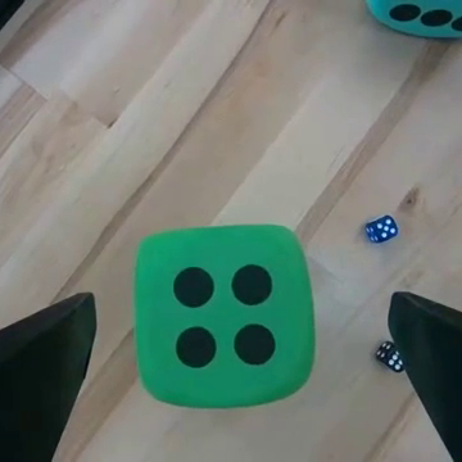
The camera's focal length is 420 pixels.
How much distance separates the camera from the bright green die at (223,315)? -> 7.0 inches
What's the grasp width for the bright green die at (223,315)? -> 3.0 inches
